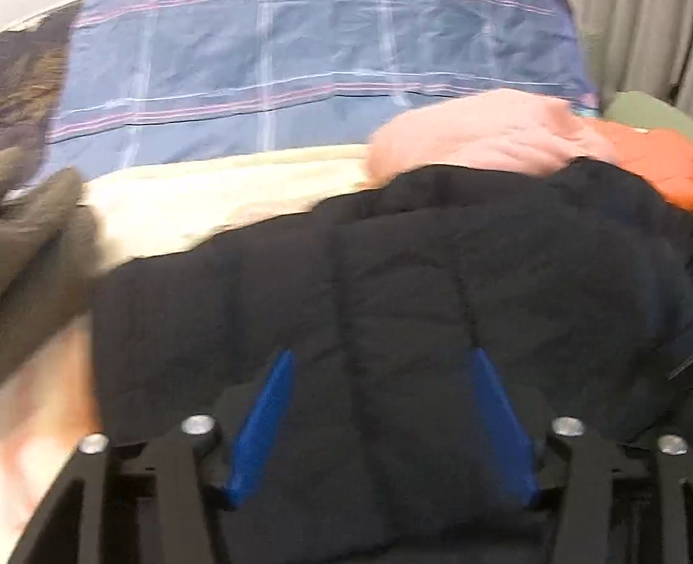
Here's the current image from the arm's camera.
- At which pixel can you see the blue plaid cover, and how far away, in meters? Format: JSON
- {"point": [320, 51], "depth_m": 0.793}
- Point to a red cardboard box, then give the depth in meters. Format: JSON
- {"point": null, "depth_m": null}
